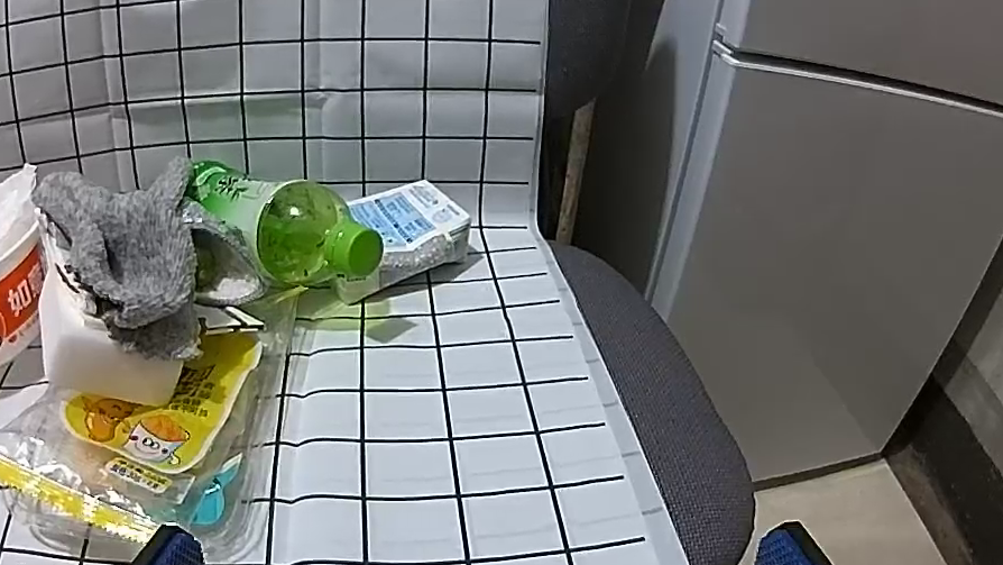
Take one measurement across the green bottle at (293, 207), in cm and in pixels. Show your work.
Real size ≈ 5.6 cm
Edge pixels: (253, 249), (317, 183)
Apparent size = √((317 − 253)² + (249 − 183)²) = 92 px
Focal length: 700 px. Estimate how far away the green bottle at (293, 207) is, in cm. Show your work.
Distance = focal length × real size / apparent size = 700 × 5.6 / 92 = 42.6 cm
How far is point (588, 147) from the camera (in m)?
0.75
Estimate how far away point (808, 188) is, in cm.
58.7
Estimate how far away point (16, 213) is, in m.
0.38
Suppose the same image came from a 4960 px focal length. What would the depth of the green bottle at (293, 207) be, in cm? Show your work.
Distance = focal length × real size / apparent size = 4960 × 5.6 / 92 = 301.9 cm
